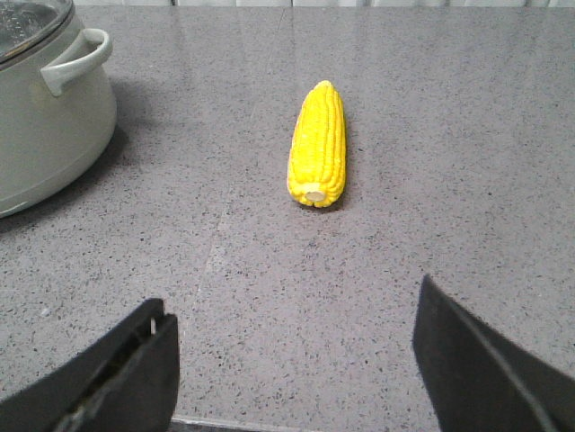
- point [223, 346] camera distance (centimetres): 30.9
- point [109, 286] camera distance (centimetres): 35.0
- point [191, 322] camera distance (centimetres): 32.4
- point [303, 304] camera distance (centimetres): 33.0
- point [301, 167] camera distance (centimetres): 37.8
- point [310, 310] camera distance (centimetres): 32.7
